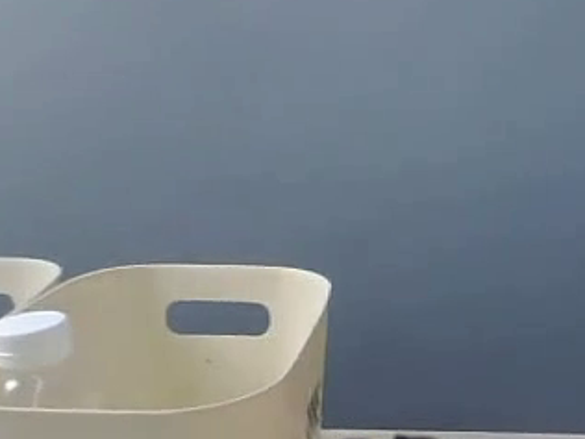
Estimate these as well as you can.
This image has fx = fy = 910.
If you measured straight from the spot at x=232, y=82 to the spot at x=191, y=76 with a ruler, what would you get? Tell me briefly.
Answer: Looks like 4.0 centimeters.
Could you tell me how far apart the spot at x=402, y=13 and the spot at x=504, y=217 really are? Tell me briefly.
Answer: My estimate is 22.5 centimeters.
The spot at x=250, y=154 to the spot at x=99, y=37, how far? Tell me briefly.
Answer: roughly 18.2 centimeters
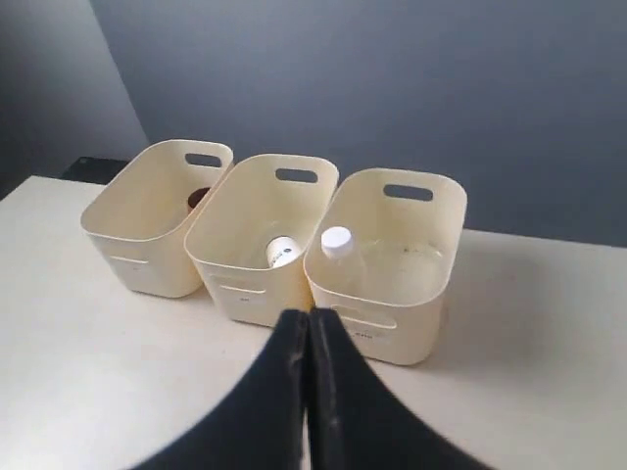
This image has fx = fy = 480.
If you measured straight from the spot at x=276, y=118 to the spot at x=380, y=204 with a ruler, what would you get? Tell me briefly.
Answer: Looks like 46.4 centimeters.
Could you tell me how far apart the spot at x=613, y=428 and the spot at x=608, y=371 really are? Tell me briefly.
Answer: My estimate is 7.4 centimeters.
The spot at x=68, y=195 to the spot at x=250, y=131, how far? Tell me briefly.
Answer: roughly 42.7 centimeters
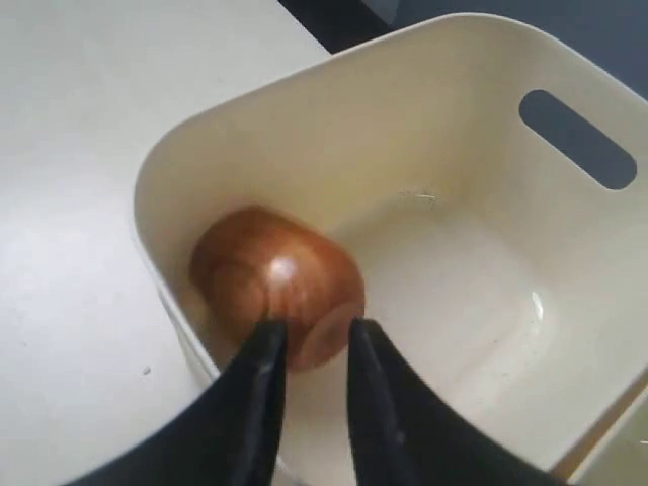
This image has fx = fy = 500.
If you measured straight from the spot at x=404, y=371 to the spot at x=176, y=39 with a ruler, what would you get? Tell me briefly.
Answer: Looks like 43.4 centimeters.
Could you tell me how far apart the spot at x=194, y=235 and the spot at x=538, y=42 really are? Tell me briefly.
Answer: My estimate is 21.9 centimeters.
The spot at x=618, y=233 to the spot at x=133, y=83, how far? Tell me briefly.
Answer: roughly 36.9 centimeters
